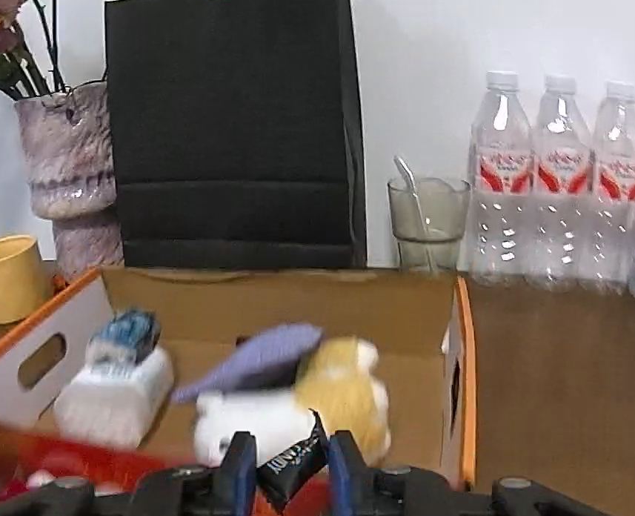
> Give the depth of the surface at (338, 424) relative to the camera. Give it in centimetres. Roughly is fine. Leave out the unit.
31
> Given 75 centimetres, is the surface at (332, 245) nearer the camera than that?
yes
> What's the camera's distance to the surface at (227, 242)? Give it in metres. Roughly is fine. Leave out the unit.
0.57
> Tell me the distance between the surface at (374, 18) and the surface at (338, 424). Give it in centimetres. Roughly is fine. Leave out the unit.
45
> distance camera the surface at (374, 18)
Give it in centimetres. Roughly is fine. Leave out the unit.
57
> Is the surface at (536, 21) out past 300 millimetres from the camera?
yes
